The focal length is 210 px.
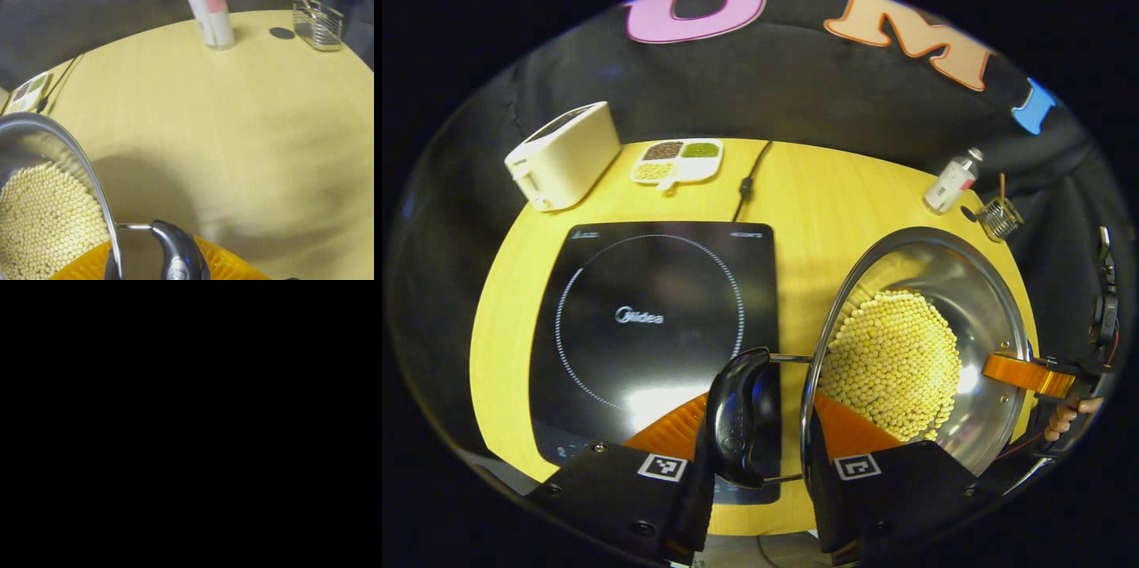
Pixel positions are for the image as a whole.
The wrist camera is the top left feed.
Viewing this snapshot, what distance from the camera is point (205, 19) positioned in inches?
12.20

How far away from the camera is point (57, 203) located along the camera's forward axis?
0.169 meters

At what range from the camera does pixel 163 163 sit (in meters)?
0.274

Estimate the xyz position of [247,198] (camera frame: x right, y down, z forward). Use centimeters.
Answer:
(7.3, 7.4, 22.5)

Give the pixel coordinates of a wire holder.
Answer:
(316,24)

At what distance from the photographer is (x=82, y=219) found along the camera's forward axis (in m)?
0.158

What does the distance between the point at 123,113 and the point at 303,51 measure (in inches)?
14.79

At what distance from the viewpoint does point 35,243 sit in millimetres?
148

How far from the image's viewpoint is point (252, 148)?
0.844 feet

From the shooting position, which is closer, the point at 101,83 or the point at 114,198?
the point at 114,198

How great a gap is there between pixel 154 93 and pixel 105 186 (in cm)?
19.4

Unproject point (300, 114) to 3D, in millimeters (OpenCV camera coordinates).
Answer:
(164, -44, 267)

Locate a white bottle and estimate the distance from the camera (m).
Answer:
[210, 10], 0.289 m

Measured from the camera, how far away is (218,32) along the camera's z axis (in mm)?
332

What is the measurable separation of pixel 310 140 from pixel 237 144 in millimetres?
103

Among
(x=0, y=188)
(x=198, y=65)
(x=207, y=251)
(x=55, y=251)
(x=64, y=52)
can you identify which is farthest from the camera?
(x=64, y=52)

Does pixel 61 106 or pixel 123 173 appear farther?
pixel 61 106

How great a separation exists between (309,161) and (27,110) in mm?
608

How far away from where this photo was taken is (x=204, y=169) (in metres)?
0.257
